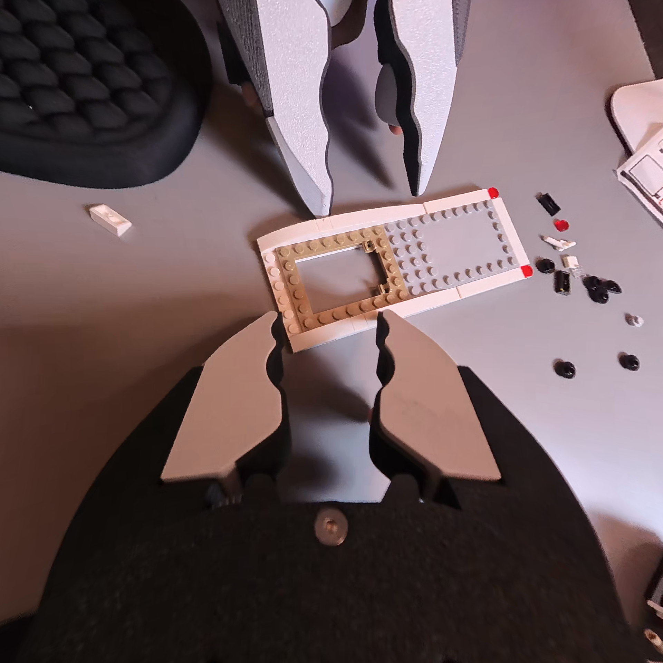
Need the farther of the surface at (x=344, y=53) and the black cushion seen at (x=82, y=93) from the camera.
the surface at (x=344, y=53)
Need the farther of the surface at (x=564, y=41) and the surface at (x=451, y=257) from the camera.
the surface at (x=564, y=41)
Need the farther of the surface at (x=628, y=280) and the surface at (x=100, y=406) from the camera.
the surface at (x=628, y=280)
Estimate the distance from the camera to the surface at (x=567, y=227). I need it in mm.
around 197 mm
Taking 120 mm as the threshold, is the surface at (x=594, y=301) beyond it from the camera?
yes
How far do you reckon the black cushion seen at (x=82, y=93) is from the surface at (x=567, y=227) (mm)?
around 293 mm
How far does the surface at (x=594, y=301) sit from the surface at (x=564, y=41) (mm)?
around 233 mm
